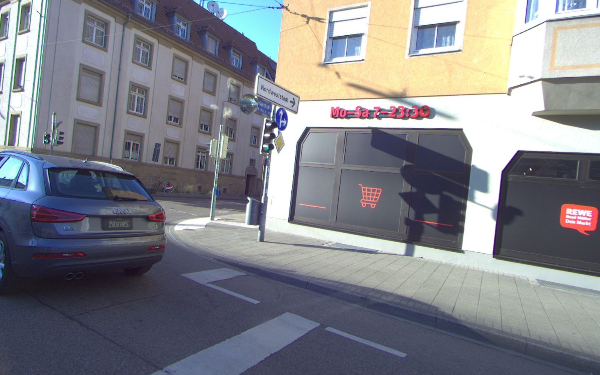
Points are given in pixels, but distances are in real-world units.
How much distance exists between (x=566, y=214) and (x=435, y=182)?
275 centimetres

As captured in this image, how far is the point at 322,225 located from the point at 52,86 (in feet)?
63.6

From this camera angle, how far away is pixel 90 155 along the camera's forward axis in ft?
71.9

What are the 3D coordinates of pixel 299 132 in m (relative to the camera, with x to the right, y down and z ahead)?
(-0.02, -1.68, 10.50)

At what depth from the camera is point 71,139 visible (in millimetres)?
20720

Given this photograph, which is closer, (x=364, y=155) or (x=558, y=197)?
(x=558, y=197)

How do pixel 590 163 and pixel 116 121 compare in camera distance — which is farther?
pixel 116 121

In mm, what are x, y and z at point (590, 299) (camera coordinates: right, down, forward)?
(5372, 2003, 6180)

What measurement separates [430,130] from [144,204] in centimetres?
723

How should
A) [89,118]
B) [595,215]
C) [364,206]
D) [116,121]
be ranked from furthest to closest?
[116,121], [89,118], [364,206], [595,215]

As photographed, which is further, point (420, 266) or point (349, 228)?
point (349, 228)

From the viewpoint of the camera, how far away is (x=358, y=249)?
29.8 feet

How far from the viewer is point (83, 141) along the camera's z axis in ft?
70.5

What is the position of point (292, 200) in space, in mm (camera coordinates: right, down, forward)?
(-228, 403, 10562)

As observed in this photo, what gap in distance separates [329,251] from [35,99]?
67.3 ft

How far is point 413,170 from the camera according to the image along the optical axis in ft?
29.1

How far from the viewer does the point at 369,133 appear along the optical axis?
9514 mm

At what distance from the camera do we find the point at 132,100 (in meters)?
24.3

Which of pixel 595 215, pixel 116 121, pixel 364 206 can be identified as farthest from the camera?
pixel 116 121

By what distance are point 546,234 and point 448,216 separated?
2022 millimetres

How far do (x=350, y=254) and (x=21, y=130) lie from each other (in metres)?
22.0

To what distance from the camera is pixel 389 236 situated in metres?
9.08

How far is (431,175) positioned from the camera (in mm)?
8654
